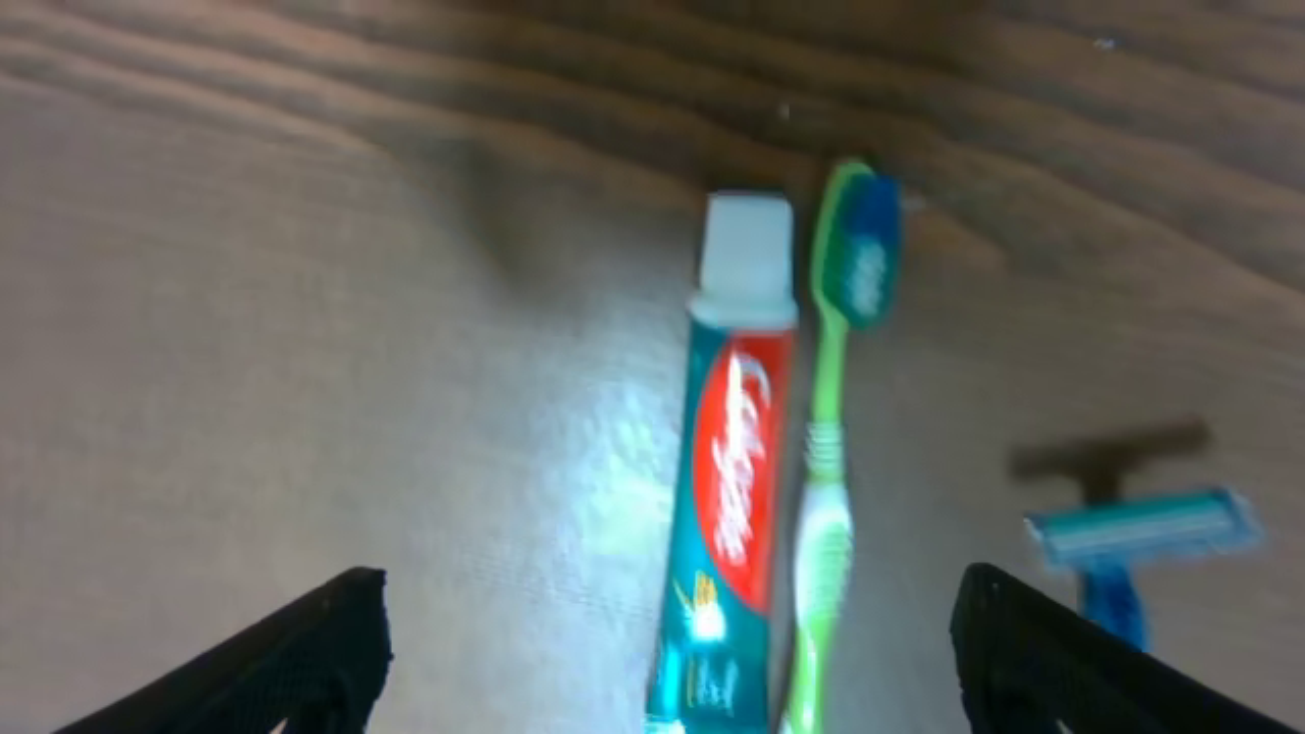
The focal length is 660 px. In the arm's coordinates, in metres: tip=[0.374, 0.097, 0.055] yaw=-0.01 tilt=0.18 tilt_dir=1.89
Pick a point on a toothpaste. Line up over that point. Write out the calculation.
Toothpaste: at (728, 508)
Going straight down, the gripper lands at: (668, 436)
Offset right in the picture: about 0.014 m
Offset up in the picture: about -0.009 m
Picture right, in the arm's axes = (cos(yaw), sin(yaw)) = (cos(-0.01), sin(-0.01)) = (1.000, -0.010)
Picture up, in the arm's axes = (-sin(yaw), cos(yaw)) = (0.010, 1.000)
Move = offset right * picture right + offset up * picture up = 0.014 * (1.000, -0.010) + (-0.009) * (0.010, 1.000) = (0.014, -0.009) m
Target = tip + move = (0.374, 0.097) + (0.014, -0.009) = (0.388, 0.088) m
Length of the move = sqrt(0.014^2 + (-0.009)^2) = 0.017 m
Already lined up (within 0.02 m)? 0.017 < 0.02, so yes
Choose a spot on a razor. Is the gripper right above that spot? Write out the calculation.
Razor: at (1132, 535)
Going straight down, the gripper lands at: (668, 436)
Offset right in the picture: about 0.100 m
Offset up in the picture: about -0.014 m
Picture right, in the arm's axes = (cos(yaw), sin(yaw)) = (cos(-0.01), sin(-0.01)) = (1.000, -0.010)
Picture up, in the arm's axes = (-sin(yaw), cos(yaw)) = (0.010, 1.000)
Move = offset right * picture right + offset up * picture up = 0.100 * (1.000, -0.010) + (-0.014) * (0.010, 1.000) = (0.100, -0.015) m
Target = tip + move = (0.374, 0.097) + (0.100, -0.015) = (0.474, 0.082) m
Length of the move = sqrt(0.100^2 + (-0.015)^2) = 0.101 m
Lined up (within 0.02 m)? 0.101 >= 0.02, so no
